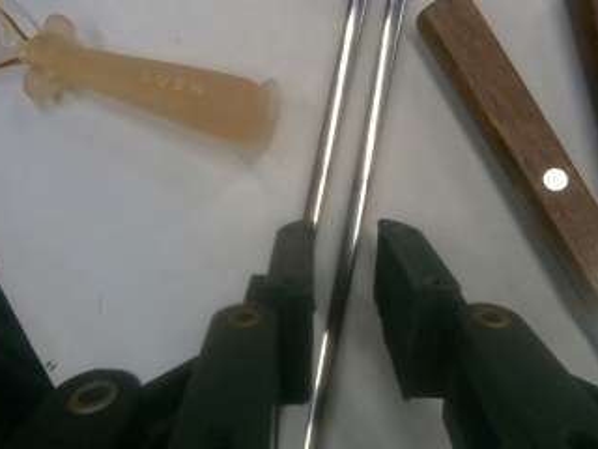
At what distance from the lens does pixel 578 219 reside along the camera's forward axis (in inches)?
3.94

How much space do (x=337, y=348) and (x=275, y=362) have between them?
0.053 metres

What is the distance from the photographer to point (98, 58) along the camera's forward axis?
0.398 feet

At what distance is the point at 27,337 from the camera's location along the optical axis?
125mm

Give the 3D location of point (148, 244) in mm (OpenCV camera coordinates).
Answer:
(-45, 6, 122)

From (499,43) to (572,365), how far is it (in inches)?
3.51

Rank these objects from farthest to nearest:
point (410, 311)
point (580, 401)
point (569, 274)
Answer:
point (569, 274) > point (410, 311) > point (580, 401)

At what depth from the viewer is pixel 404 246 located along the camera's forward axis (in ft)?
0.278

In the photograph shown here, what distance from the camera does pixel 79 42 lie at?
0.137 metres

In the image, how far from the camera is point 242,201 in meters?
0.122

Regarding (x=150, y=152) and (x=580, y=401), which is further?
(x=150, y=152)

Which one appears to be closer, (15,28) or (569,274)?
(569,274)

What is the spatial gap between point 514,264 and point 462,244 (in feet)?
0.049

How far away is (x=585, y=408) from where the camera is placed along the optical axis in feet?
0.162

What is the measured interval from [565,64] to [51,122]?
161 mm

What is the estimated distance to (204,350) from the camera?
6.2cm

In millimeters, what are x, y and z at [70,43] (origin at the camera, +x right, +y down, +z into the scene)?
(-70, -55, 125)

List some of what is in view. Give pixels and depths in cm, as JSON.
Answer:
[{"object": "steel chopsticks", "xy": [369, 141], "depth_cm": 12.0}, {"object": "plastic spoon", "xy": [146, 88], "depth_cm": 11.5}]
